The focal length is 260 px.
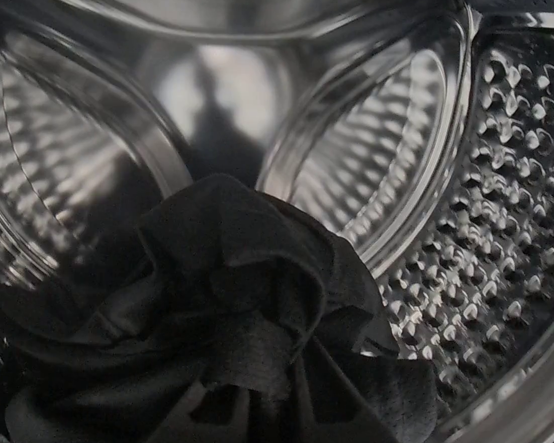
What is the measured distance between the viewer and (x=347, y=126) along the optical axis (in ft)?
0.649

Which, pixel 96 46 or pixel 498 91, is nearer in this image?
pixel 96 46

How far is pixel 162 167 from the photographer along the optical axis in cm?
16.9

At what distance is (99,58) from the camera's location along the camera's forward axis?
0.124 m

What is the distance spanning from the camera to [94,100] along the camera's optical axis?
139mm

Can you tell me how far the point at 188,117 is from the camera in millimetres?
156

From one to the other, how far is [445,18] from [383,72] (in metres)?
0.094

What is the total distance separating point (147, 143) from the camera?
161 mm

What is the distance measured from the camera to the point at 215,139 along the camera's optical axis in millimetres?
166

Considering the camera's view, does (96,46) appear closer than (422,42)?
Yes

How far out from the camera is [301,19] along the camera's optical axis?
0.481 feet

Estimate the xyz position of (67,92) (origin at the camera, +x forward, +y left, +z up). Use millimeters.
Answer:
(132, 142, 83)

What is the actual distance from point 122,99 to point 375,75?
0.633 feet

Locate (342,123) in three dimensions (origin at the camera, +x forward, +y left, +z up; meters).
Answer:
(0.197, -0.053, 0.077)

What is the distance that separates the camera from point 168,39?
0.131 metres

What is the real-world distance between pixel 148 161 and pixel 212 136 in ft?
0.163

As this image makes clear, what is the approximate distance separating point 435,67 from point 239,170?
19.9 centimetres

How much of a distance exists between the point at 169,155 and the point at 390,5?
21.3cm

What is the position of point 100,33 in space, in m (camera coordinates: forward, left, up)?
(0.116, 0.110, 0.114)
